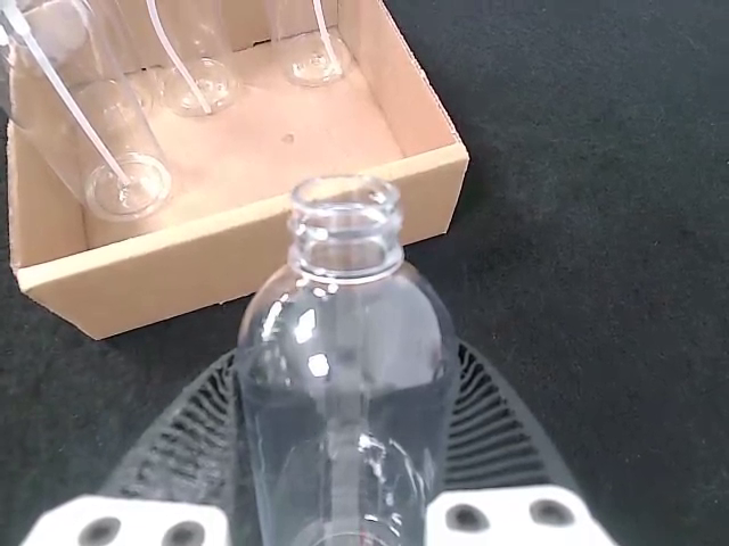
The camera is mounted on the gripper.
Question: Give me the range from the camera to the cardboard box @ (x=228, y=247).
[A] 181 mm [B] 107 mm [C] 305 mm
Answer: A

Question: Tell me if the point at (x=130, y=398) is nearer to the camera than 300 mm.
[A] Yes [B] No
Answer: A

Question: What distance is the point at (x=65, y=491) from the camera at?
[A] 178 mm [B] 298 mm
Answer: A

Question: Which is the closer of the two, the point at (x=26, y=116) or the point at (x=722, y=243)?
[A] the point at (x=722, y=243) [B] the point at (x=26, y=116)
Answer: B

